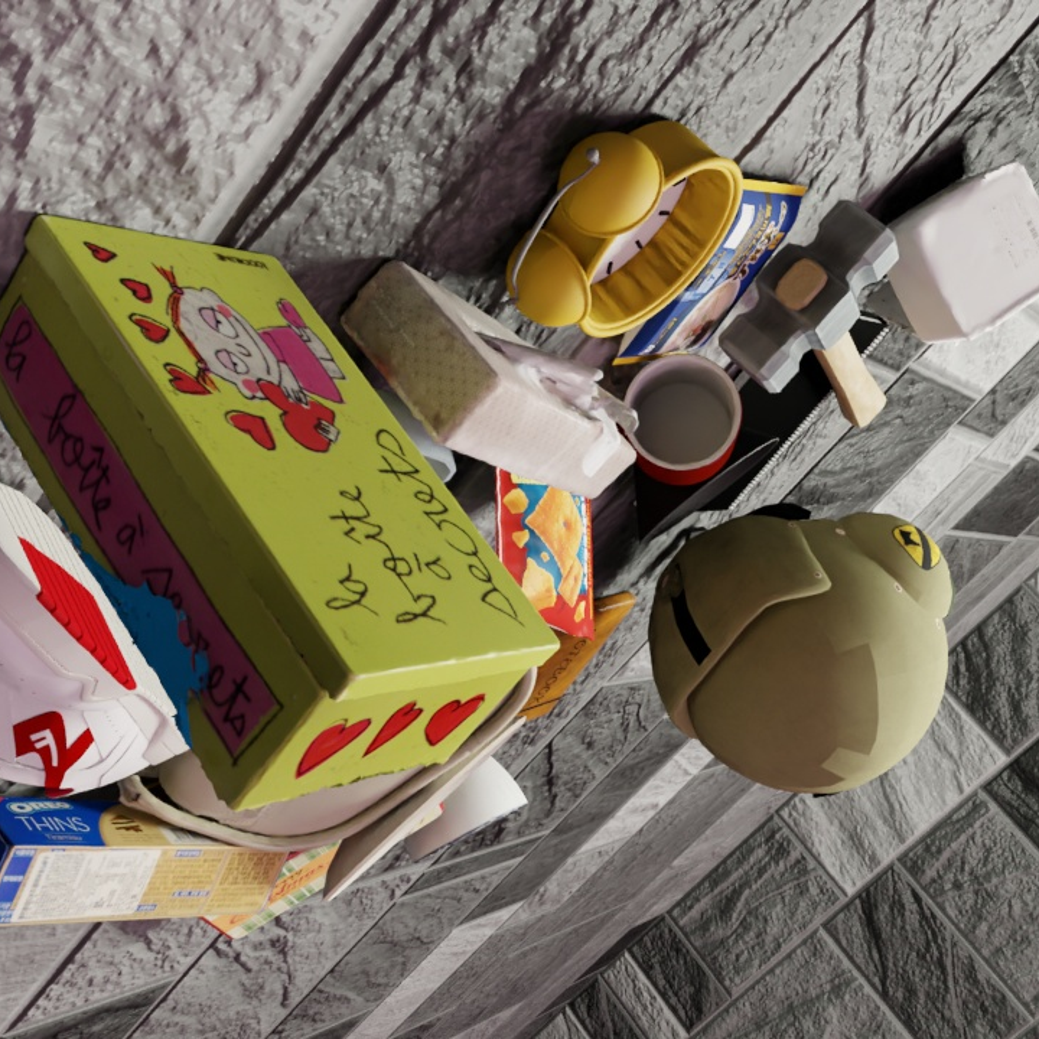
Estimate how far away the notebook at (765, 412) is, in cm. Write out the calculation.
Edges: (651, 525), (872, 313)
Actual span: about 24.0 cm
Span in pixels = sqrt((872 - 651)^2 + (525 - 313)^2) = 306 px
Focal length: about 1320 px
Distance = focal length * actual span / span in pixels = 1320 * 24.0 / 306 = 103.5 cm
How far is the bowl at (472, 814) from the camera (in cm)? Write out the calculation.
Edges: (405, 850), (514, 778)
Actual span: about 11.5 cm
Span in pixels = sqrt((514 - 405)^2 + (850 - 778)^2) = 131 px
Distance = focal length * actual span / span in pixels = 1320 * 11.5 / 131 = 115.9 cm
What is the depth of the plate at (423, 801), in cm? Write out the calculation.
Edges: (328, 870), (518, 728)
Actual span: about 16.8 cm
Span in pixels = sqrt((518 - 328)^2 + (870 - 728)^2) = 237 px
Distance = focal length * actual span / span in pixels = 1320 * 16.8 / 237 = 93.6 cm
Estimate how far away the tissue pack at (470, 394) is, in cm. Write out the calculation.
Edges: (363, 285), (596, 496)
Actual span: about 16.0 cm
Span in pixels = sqrt((596 - 363)^2 + (496 - 285)^2) = 314 px
Distance = focal length * actual span / span in pixels = 1320 * 16.0 / 314 = 67.3 cm
